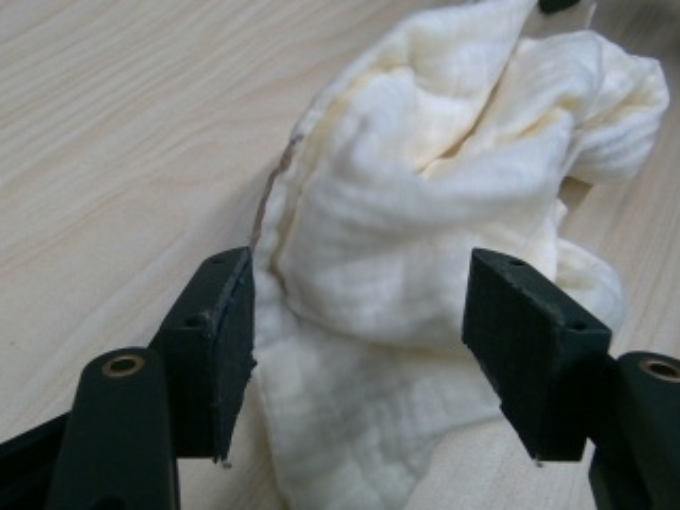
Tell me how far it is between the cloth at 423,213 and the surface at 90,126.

About 140 mm

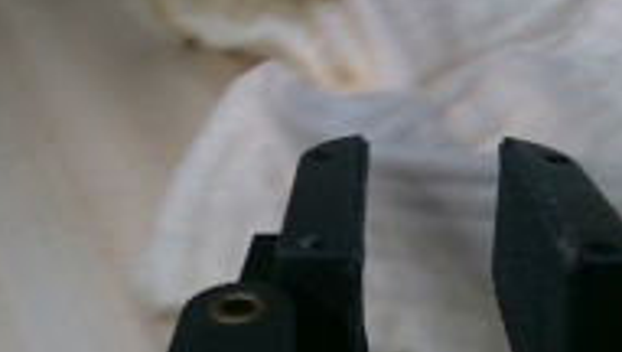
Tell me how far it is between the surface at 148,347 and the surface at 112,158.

About 55 mm

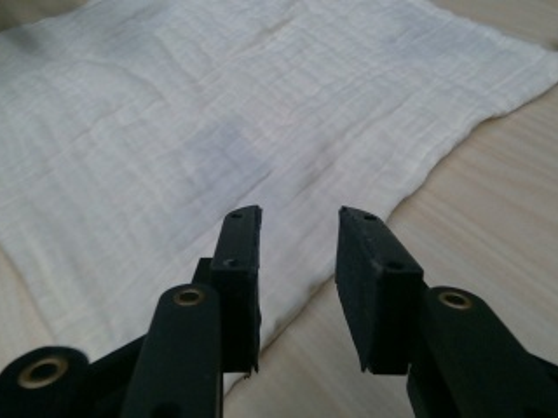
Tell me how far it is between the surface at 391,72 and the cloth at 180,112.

About 127 mm

